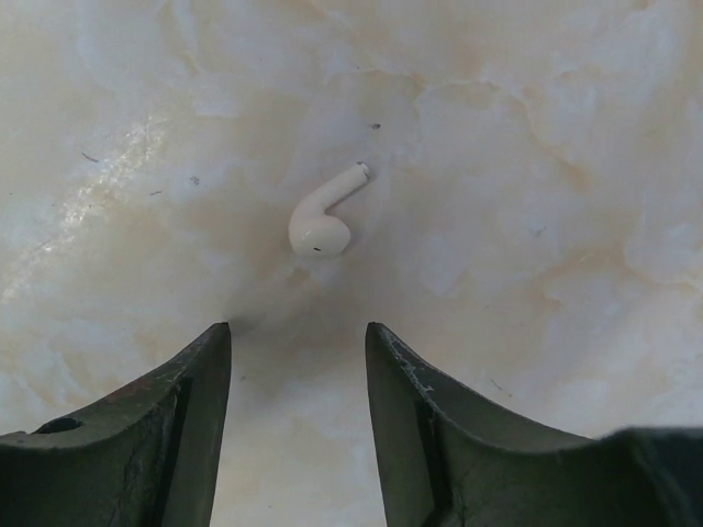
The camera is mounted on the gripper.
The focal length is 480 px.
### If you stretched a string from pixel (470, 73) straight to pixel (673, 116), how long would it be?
71 millimetres

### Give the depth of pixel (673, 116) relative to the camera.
161 millimetres

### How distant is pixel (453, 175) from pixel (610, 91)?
55 millimetres

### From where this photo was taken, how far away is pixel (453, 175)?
151 millimetres

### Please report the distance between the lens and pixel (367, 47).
135 millimetres

